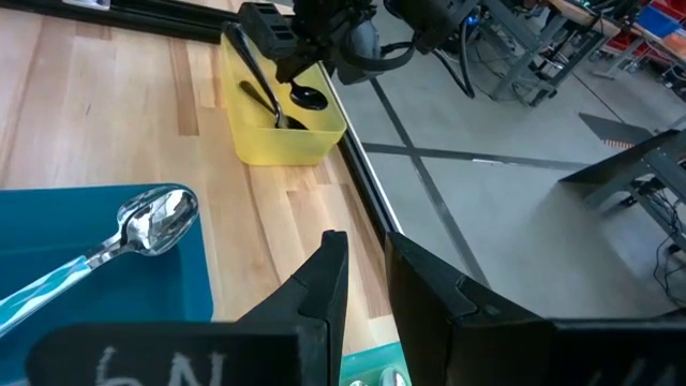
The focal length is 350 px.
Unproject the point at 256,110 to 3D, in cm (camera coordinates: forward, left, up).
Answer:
(47.3, 11.4, 10.9)

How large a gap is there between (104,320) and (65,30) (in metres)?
0.384

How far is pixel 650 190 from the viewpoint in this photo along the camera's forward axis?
97.99 inches

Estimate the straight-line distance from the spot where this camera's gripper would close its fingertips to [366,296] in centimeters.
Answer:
26.9

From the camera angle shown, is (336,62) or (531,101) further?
(531,101)

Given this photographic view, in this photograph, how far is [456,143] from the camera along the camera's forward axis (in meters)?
2.338

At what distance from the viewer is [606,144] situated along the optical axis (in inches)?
132.18

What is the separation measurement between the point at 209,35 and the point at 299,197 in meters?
0.313

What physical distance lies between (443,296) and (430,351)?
14 mm

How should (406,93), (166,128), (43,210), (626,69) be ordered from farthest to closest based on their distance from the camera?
(626,69)
(406,93)
(166,128)
(43,210)

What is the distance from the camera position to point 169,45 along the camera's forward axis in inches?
19.51

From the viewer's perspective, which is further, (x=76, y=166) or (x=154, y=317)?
(x=76, y=166)

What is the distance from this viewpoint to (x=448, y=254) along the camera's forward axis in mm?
1650

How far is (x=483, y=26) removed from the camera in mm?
3352

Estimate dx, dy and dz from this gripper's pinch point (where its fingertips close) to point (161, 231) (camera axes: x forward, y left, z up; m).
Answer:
(0.149, 0.144, -0.011)

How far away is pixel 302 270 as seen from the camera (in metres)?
0.078

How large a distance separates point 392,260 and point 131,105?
415mm

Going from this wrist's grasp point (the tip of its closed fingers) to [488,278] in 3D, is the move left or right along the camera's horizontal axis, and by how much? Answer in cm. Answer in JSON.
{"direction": "right", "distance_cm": 69.3}

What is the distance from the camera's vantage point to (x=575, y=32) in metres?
2.794

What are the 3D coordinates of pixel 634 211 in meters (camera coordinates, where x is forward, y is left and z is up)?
(2.712, -2.304, -0.158)

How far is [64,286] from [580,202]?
2.959 metres

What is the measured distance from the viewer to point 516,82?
324.4 centimetres

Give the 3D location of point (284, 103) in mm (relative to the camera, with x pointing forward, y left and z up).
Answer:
(512, 83, 129)

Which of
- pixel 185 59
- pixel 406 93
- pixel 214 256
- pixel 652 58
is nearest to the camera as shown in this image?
pixel 214 256

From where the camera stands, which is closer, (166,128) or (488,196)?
(166,128)

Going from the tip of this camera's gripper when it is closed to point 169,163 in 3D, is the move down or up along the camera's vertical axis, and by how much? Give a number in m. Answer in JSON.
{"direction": "up", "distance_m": 0.049}

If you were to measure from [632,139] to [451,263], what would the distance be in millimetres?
3444
